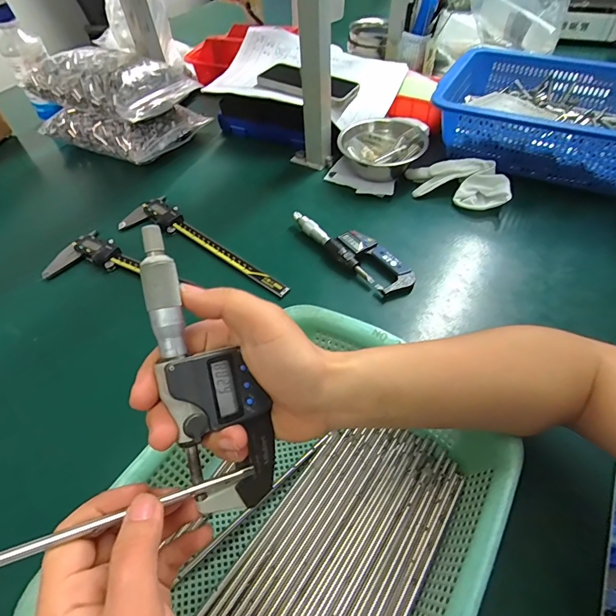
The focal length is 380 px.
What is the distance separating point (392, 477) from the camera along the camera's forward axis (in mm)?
302

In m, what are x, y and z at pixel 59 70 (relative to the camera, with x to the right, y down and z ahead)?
(-0.390, -0.373, 0.601)

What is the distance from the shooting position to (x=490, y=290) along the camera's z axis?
438mm

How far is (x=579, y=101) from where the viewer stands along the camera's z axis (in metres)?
0.623

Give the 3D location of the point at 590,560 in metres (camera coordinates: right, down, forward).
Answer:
(0.212, 0.189, 0.287)

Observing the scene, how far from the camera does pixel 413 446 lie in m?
0.319

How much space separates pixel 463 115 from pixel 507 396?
43.8 centimetres

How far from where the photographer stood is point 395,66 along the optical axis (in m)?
0.686

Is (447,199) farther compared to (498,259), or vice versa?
(447,199)

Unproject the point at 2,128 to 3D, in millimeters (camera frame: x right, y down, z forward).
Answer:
(-578, -339, 725)

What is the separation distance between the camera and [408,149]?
0.567m

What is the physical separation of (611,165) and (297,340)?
1.812 feet

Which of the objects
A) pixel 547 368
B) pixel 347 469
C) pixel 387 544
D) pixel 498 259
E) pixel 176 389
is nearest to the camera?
pixel 176 389

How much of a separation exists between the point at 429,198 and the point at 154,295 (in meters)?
0.466

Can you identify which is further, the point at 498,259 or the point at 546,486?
the point at 498,259

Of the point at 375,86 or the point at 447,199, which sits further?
the point at 375,86

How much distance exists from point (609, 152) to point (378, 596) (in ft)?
1.888

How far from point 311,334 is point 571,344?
19.4 centimetres

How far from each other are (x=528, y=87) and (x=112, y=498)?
2.594 feet

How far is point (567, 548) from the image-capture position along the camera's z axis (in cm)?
29.3

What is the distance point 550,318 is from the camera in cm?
41.4

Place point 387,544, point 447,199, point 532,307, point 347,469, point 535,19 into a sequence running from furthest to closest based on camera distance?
point 535,19 > point 447,199 > point 532,307 > point 347,469 > point 387,544

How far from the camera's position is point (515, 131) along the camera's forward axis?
513 mm
